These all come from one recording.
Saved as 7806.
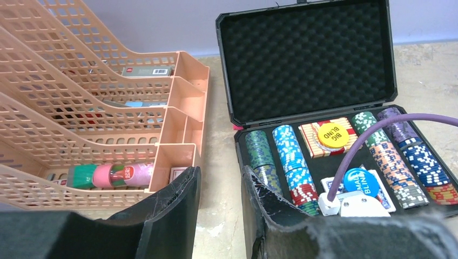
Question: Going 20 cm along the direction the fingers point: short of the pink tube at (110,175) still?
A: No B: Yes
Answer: A

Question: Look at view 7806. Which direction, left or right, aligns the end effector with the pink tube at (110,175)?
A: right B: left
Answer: B

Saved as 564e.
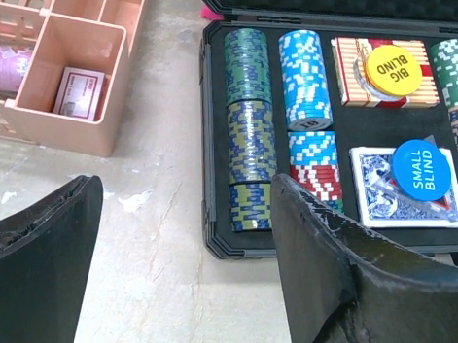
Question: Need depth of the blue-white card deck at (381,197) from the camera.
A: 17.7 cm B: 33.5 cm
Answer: B

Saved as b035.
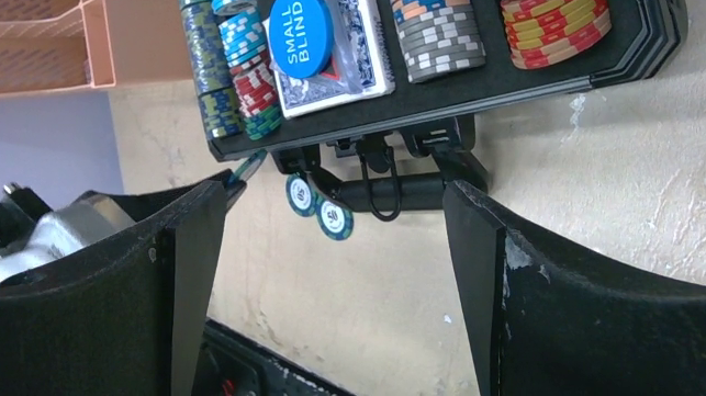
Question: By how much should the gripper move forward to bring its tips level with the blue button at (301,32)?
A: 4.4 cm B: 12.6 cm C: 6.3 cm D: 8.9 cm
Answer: B

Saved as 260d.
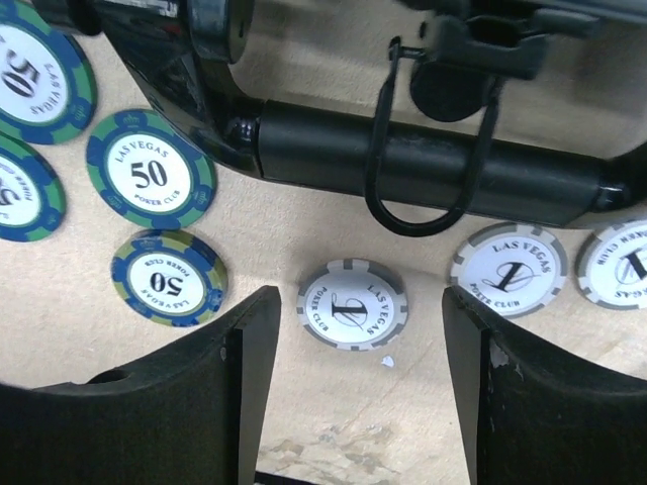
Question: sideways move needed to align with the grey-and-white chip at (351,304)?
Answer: Left 0.4 cm.

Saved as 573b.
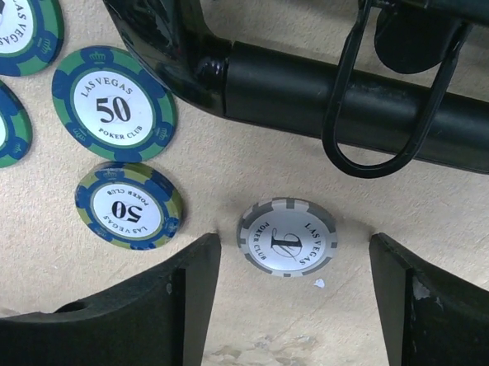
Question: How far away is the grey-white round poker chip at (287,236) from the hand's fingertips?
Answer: 0.5 cm.

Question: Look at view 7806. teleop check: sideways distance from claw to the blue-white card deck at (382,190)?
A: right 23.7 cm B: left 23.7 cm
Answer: A

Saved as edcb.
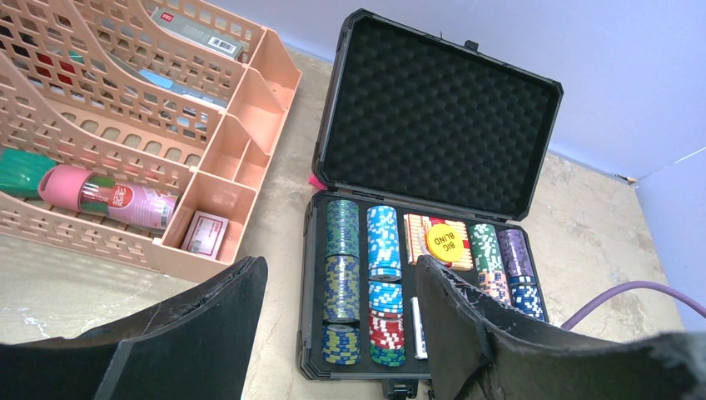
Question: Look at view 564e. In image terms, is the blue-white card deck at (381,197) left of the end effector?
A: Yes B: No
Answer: B

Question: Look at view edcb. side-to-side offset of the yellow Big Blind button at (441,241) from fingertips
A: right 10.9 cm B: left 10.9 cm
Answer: A

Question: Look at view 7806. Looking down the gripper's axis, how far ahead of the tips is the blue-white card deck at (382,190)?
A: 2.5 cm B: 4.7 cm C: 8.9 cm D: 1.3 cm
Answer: C

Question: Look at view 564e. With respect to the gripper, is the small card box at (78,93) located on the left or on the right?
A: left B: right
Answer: A

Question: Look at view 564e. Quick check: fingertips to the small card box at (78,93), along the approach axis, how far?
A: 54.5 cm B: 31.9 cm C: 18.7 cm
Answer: C

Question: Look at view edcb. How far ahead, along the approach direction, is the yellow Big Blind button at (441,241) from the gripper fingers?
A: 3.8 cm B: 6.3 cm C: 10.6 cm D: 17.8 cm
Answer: D

